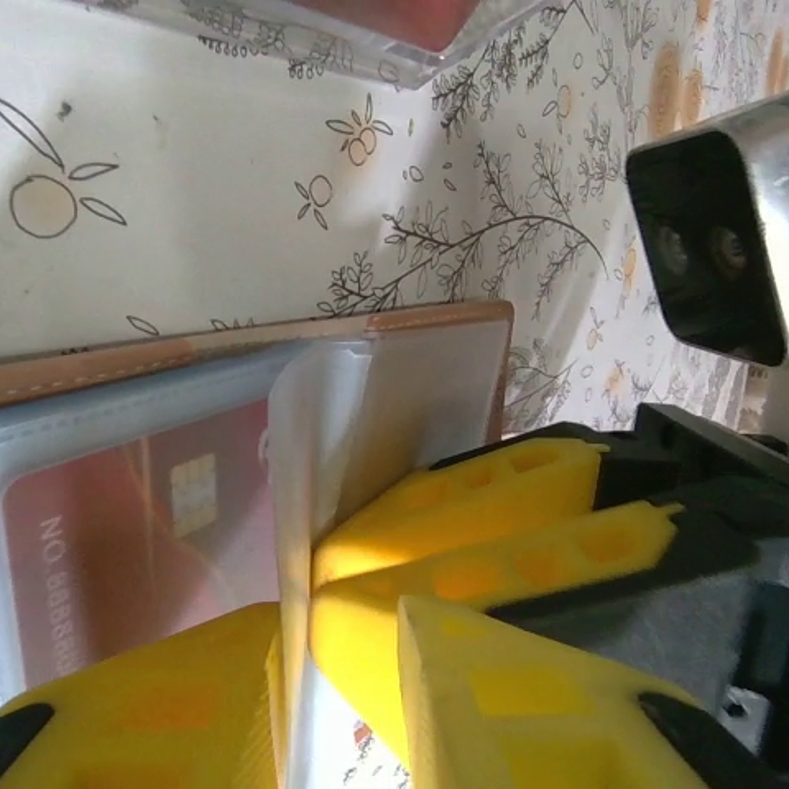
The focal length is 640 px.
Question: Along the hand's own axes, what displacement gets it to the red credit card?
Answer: 3.0 centimeters to the left / 1.5 centimeters up / 0.1 centimeters forward

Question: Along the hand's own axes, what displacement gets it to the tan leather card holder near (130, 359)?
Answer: 3.1 centimeters to the left / 3.7 centimeters up / 1.5 centimeters forward

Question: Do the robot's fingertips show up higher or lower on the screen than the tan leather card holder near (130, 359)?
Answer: lower

